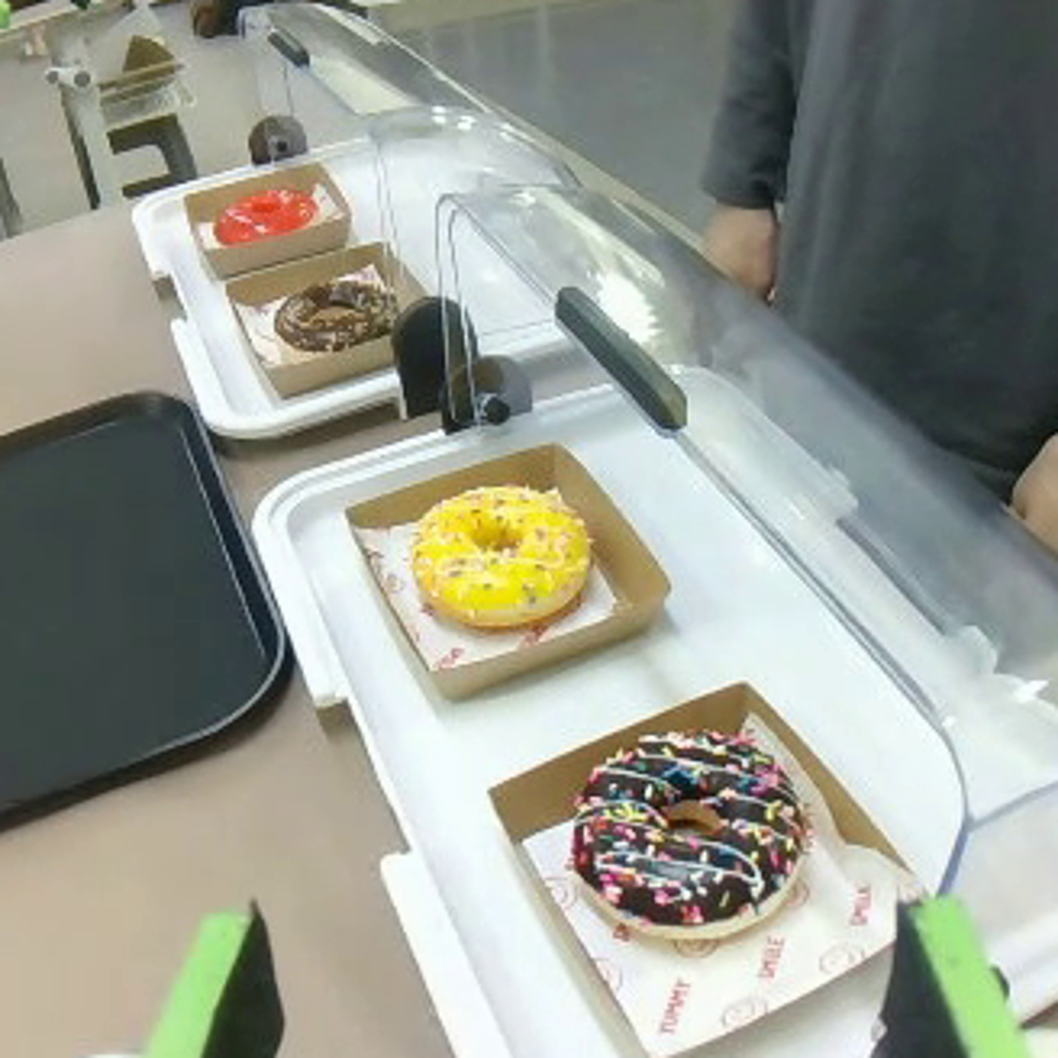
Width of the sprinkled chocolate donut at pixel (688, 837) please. 91 millimeters.
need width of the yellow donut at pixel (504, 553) 89 millimeters.
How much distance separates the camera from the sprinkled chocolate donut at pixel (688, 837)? 444 millimeters.
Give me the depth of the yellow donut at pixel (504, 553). 592 millimeters.
